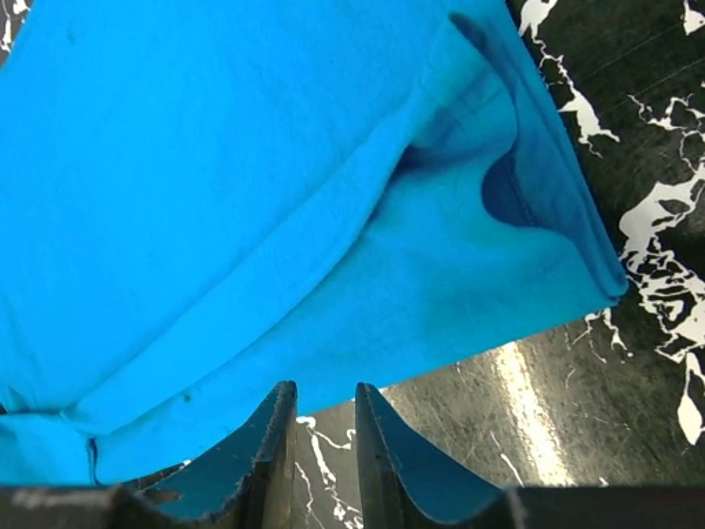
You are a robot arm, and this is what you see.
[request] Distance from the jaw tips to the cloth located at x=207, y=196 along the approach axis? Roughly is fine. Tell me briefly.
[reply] The cloth is 16 centimeters ahead.
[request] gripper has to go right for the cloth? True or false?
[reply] False.
